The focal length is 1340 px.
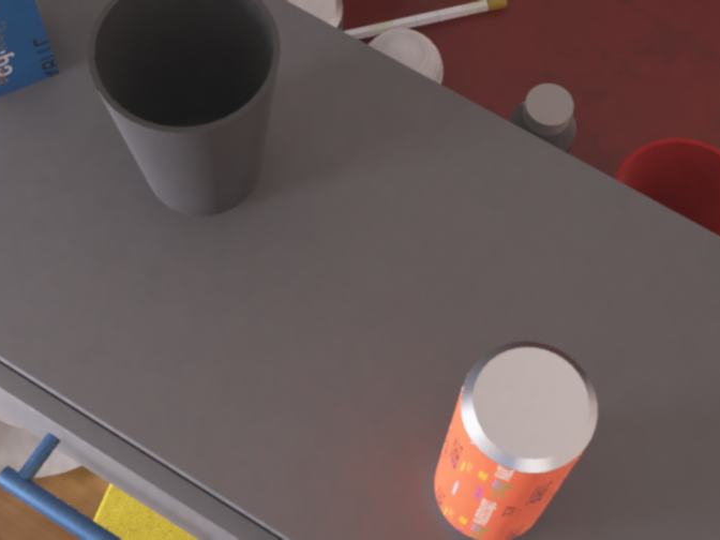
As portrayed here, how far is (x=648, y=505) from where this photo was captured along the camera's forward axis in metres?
0.64

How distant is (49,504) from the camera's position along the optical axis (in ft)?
2.20

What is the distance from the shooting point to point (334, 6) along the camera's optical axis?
0.80 meters

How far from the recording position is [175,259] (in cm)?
67.8

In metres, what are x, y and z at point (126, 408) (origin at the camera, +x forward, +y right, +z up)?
(0.646, -0.113, -0.067)

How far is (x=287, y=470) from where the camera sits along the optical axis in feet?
2.09

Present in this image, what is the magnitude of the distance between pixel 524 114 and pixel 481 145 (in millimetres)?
136

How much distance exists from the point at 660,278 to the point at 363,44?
0.20 meters

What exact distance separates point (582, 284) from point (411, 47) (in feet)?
0.86

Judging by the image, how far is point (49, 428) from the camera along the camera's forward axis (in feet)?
2.21

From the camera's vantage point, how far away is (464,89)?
93.2 cm

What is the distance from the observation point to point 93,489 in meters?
0.80

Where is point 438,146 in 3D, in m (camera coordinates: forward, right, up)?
(0.708, 0.042, 0.066)

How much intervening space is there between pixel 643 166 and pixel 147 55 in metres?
0.35

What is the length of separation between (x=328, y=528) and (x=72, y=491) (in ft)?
0.77

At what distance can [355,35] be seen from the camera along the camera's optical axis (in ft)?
3.08

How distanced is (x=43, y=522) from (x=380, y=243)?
0.912 feet

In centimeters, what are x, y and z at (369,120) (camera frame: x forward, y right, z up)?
(71.3, 0.5, 8.0)
